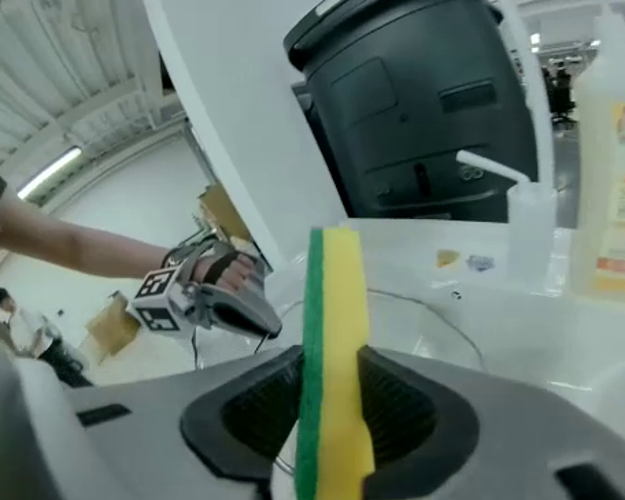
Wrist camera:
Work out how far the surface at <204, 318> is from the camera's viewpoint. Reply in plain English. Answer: The range from the camera to the surface at <204, 318> is 292 mm.
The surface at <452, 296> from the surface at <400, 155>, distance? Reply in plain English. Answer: Measured point to point, the surface at <452, 296> and the surface at <400, 155> are 358 mm apart.
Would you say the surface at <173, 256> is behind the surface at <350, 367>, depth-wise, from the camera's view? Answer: Yep.
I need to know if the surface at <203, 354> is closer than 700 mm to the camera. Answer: Yep.
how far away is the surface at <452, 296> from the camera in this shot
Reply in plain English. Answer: The distance from the camera to the surface at <452, 296> comes out to 270 mm.
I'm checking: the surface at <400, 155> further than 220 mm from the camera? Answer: Yep.
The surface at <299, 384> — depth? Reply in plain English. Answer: The distance between the lens and the surface at <299, 384> is 94 mm.
